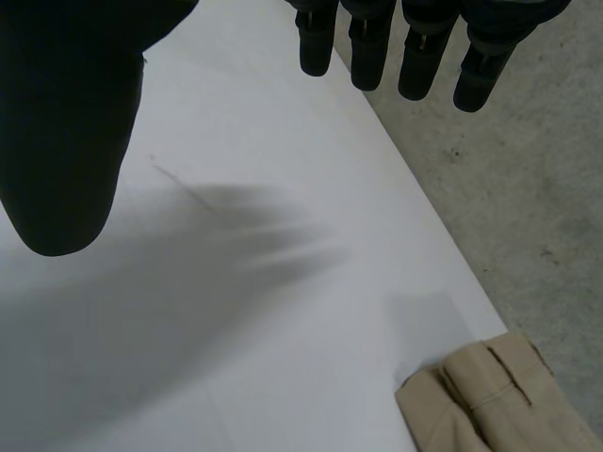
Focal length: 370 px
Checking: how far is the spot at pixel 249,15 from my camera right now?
Seen from the camera, the spot at pixel 249,15 lies at a depth of 454 millimeters.
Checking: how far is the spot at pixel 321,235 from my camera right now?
Seen from the camera, the spot at pixel 321,235 lies at a depth of 308 millimeters.
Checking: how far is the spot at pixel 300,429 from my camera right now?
Seen from the camera, the spot at pixel 300,429 lies at a depth of 193 millimeters.
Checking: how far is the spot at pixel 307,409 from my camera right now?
Seen from the camera, the spot at pixel 307,409 lies at a depth of 204 millimeters.
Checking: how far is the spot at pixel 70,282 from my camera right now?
Seen from the camera, the spot at pixel 70,282 lies at a depth of 150 millimeters.
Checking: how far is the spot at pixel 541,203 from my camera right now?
Seen from the camera, the spot at pixel 541,203 lies at a depth of 547 millimeters.
